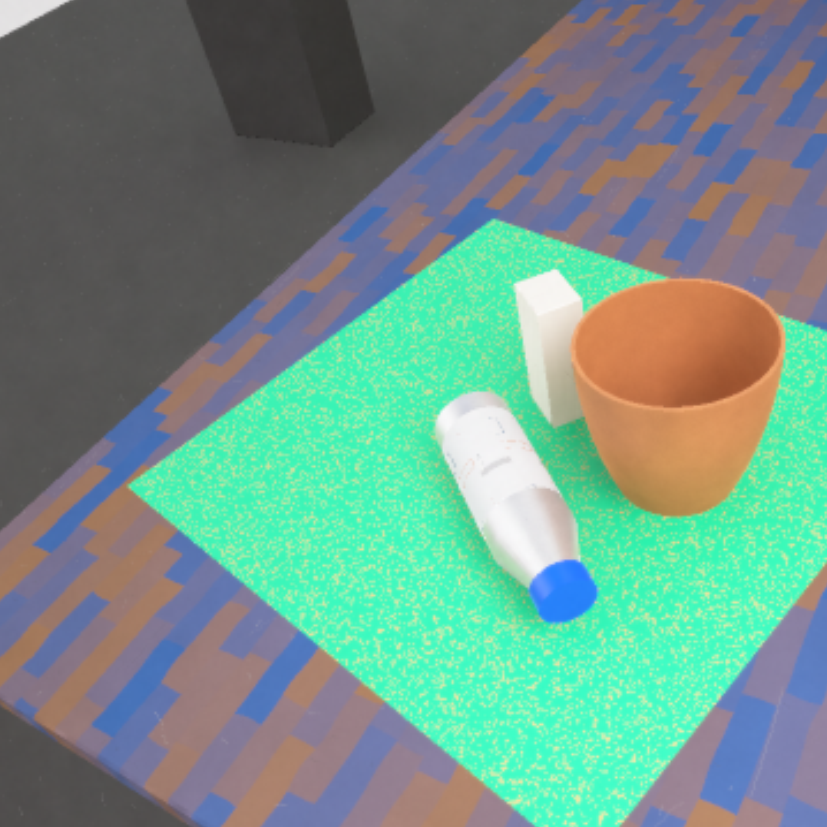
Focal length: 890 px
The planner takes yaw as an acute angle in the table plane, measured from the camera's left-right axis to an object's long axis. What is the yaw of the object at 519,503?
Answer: 73°
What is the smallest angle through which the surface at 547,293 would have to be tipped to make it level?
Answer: 0°
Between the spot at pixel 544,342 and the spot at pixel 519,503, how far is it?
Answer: 101 mm
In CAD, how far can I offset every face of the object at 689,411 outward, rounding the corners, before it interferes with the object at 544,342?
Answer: 18 mm
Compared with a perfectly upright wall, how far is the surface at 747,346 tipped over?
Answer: 7°
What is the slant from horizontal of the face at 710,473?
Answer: 78°
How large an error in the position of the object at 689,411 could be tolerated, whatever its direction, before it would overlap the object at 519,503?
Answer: 28 mm
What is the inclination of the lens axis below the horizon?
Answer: 41°
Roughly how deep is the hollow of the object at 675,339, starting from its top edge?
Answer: 89 mm
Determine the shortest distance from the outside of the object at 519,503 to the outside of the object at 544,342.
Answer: 24 mm
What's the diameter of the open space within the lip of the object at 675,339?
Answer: 95 mm
